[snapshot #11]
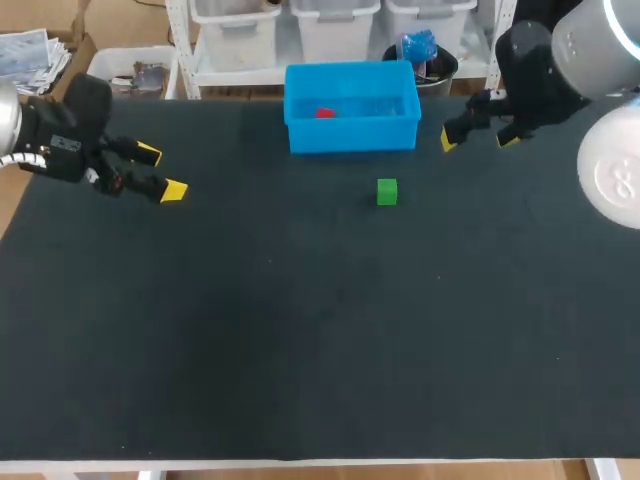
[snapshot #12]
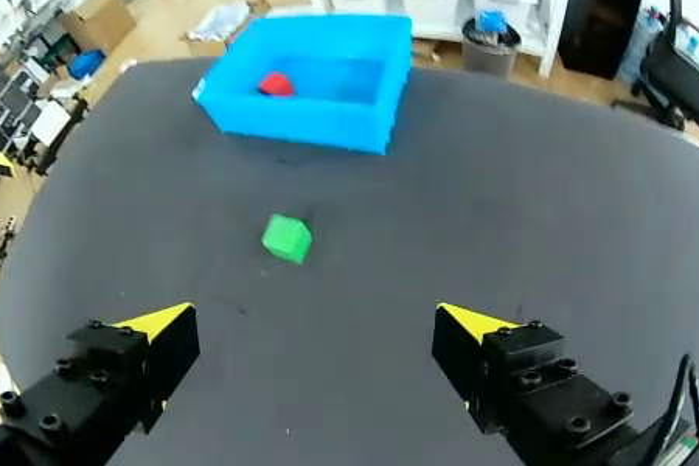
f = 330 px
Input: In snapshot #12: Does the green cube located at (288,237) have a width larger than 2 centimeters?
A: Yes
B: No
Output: A
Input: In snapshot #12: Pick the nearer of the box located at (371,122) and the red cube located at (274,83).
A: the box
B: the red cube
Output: A
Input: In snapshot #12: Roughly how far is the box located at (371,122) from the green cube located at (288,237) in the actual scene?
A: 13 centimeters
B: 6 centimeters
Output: A
